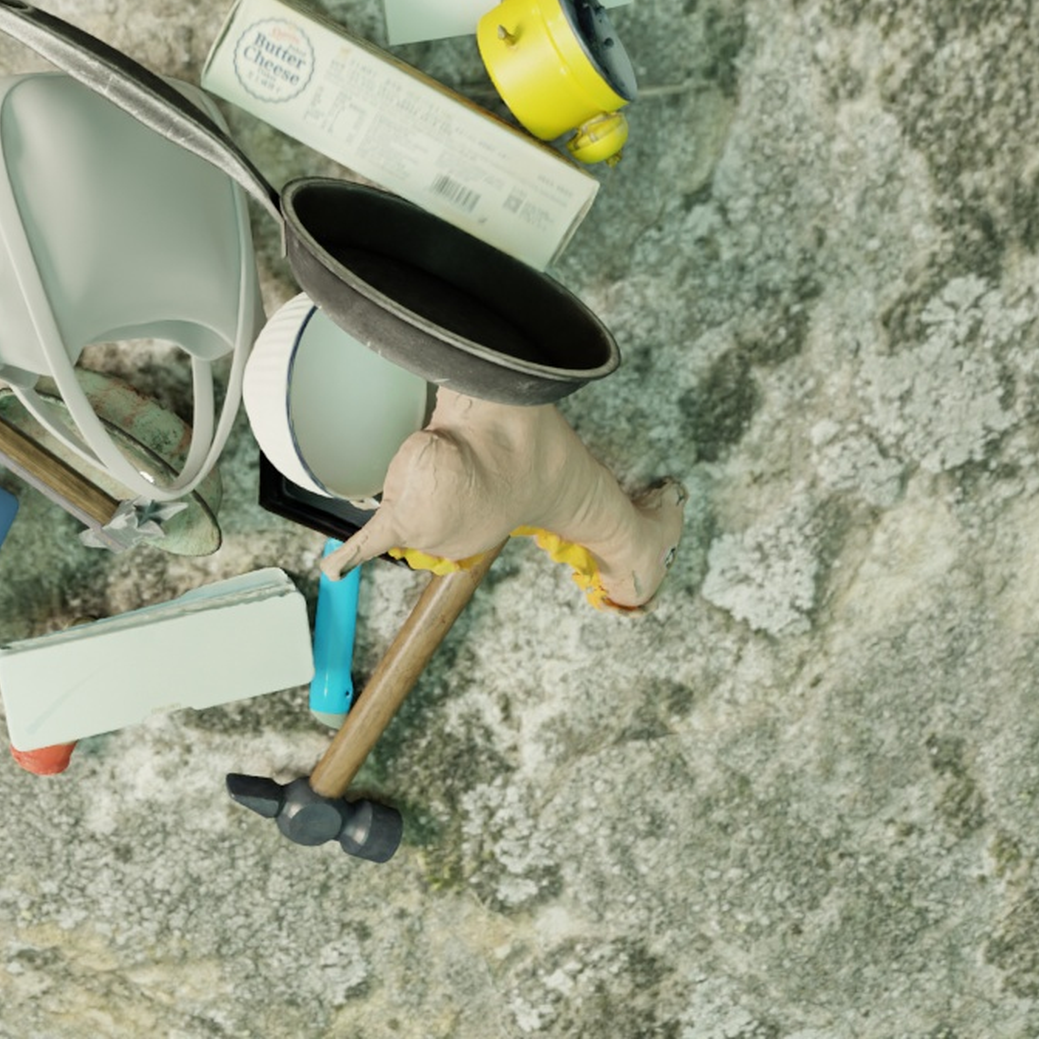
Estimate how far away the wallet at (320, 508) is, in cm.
86.0
